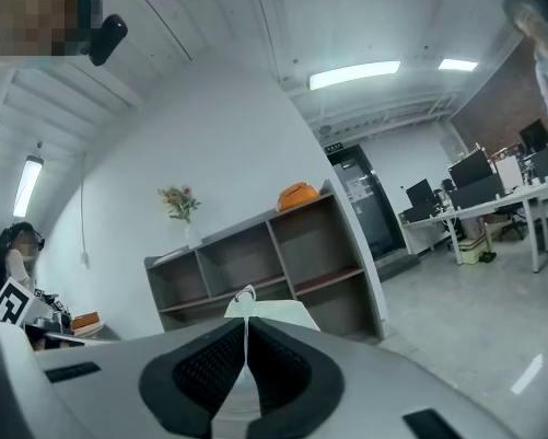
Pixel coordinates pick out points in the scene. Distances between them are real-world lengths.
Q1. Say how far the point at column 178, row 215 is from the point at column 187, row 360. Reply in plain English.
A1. Estimated: 68.0 centimetres.

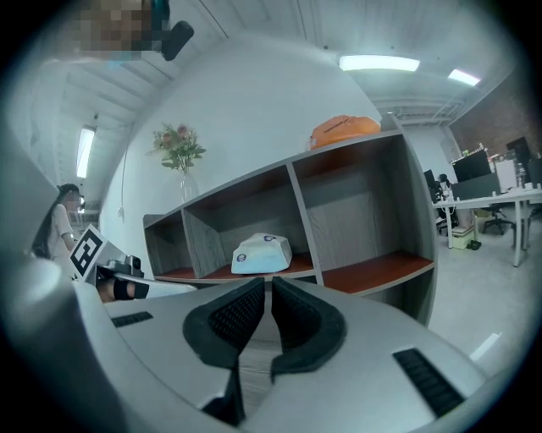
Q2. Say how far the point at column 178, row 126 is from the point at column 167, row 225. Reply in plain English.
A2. Estimated: 37.2 centimetres.

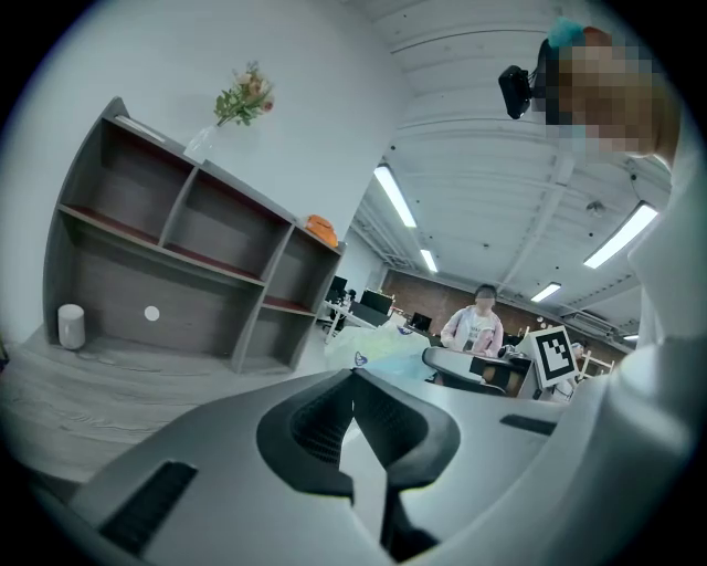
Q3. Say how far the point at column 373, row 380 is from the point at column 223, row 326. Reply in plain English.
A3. Estimated: 62.2 centimetres.

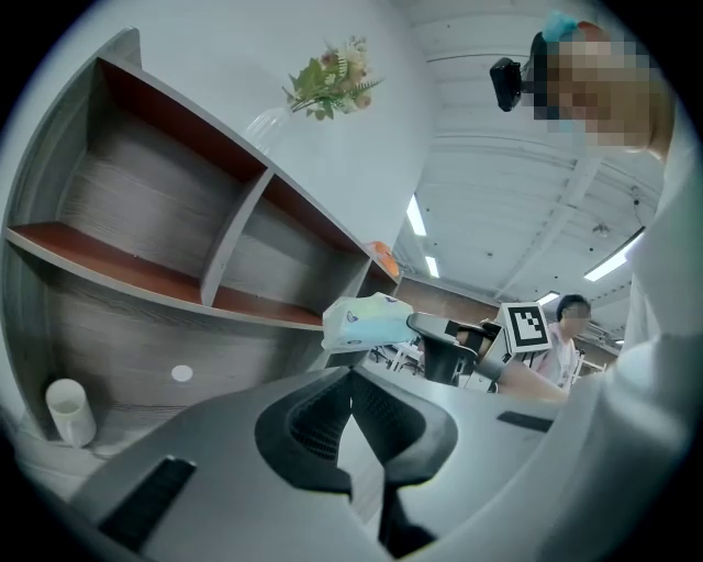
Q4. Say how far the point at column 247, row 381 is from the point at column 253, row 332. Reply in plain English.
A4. Estimated: 16.5 centimetres.

